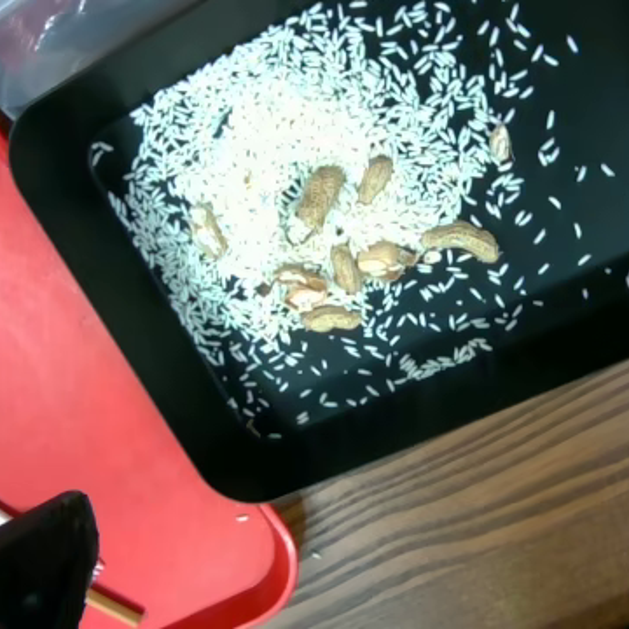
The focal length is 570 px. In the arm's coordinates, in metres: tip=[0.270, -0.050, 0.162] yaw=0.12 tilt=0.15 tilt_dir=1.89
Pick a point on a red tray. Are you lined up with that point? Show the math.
Red tray: at (6, 387)
Spot straight below the gripper: (380, 287)
Offset right in the picture ~ -0.189 m
Offset up in the picture ~ -0.056 m
Picture right, in the arm's axes = (cos(yaw), sin(yaw)) = (cos(0.12), sin(0.12)) = (0.993, 0.120)
Picture up, in the arm's axes = (-sin(yaw), cos(yaw)) = (-0.120, 0.993)
Move = offset right * picture right + offset up * picture up = -0.189 * (0.993, 0.120) + (-0.056) * (-0.120, 0.993) = (-0.181, -0.078) m
Target = tip + move = (0.270, -0.050) + (-0.181, -0.078) = (0.089, -0.128) m
Distance to move = sqrt((-0.181)**2 + (-0.078)**2) = 0.197 m
Lined up (within 0.02 m)? 0.197 >= 0.02, so no
